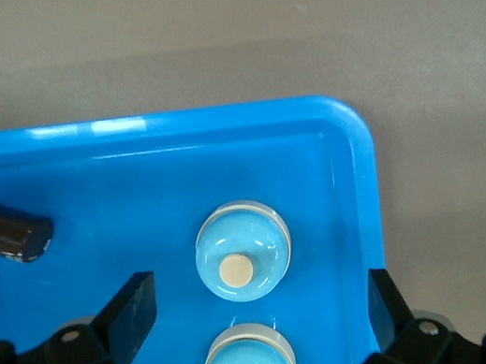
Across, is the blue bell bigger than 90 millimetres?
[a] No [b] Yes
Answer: [a] No
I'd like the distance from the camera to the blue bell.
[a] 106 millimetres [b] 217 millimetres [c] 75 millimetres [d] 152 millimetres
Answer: [b] 217 millimetres
